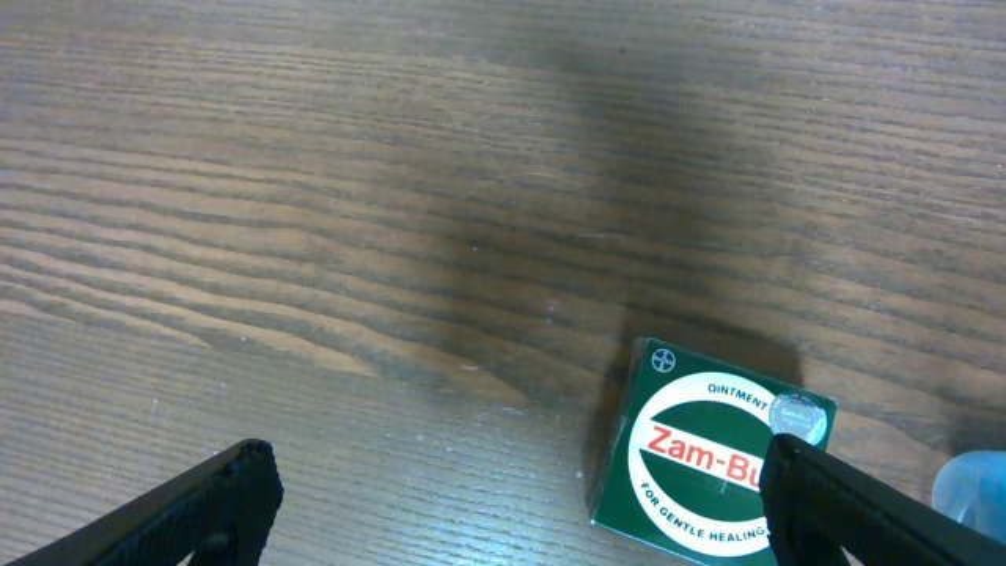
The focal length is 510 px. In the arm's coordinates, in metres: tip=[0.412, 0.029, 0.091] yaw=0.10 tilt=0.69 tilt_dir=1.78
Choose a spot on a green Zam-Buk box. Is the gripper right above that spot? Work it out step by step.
Green Zam-Buk box: pixel (708, 411)
Going straight down, the gripper lands at: (526, 435)
Gap right in the picture ≈ 0.059 m
Gap up in the picture ≈ 0.009 m
Picture right, in the arm's axes = (cos(yaw), sin(yaw)) = (cos(0.10), sin(0.10)) = (0.995, 0.100)
Picture up, in the arm's axes = (-sin(yaw), cos(yaw)) = (-0.100, 0.995)
Move = gap right · picture right + gap up · picture up = 0.059 · (0.995, 0.100) + 0.009 · (-0.100, 0.995) = (0.058, 0.015) m
Target = tip + move = (0.412, 0.029) + (0.058, 0.015) = (0.470, 0.044) m
Distance to move = √(0.058² + 0.015²) = 0.060 m
Lined up (within 0.02 m)? 0.060 ≥ 0.02, so no
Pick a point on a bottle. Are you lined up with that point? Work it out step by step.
Bottle: pixel (969, 486)
Going straight down, the gripper lands at: (526, 435)
Gap right in the picture ≈ 0.148 m
Gap up in the picture ≈ -0.015 m
Picture right, in the arm's axes = (cos(yaw), sin(yaw)) = (cos(0.10), sin(0.10)) = (0.995, 0.100)
Picture up, in the arm's axes = (-sin(yaw), cos(yaw)) = (-0.100, 0.995)
Move = gap right · picture right + gap up · picture up = 0.148 · (0.995, 0.100) + (-0.015) · (-0.100, 0.995) = (0.149, 0.000) m
Target = tip + move = (0.412, 0.029) + (0.149, 0.000) = (0.561, 0.029) m
Distance to move = √(0.149² + 0.000²) = 0.149 m
Lined up (within 0.02 m)? 0.149 ≥ 0.02, so no
